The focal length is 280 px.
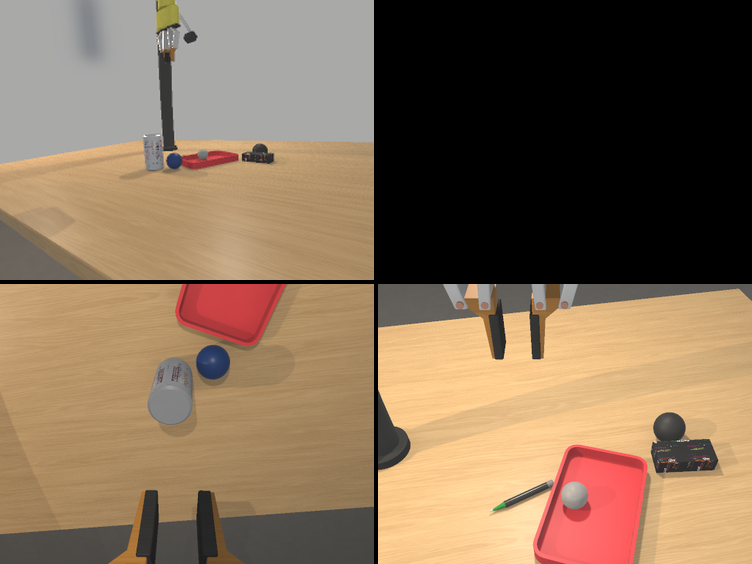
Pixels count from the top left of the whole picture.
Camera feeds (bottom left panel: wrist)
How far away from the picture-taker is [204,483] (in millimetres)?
649

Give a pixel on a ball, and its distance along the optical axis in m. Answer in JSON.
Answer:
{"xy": [213, 362], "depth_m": 0.432}

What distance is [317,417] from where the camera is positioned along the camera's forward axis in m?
0.548

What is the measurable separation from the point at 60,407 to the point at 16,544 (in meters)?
1.959

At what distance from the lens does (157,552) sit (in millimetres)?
2014

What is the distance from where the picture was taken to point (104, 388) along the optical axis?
520mm

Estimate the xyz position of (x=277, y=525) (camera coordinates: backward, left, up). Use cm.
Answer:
(-183.3, -59.9, -67.6)

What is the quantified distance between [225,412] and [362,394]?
10.11 inches

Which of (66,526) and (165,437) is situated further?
(66,526)

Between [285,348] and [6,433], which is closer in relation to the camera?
[285,348]

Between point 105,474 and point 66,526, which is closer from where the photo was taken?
point 105,474

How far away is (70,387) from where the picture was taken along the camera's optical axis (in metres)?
0.519

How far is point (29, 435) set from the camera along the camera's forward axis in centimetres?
58.0

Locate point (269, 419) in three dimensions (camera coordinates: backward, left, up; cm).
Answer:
(-55.2, -16.4, 0.8)

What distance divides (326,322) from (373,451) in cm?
31.5

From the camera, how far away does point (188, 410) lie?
40.2cm

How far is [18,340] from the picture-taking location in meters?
0.473

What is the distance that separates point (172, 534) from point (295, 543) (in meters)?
0.866

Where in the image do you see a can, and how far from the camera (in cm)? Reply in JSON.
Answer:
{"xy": [172, 392], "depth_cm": 38.7}
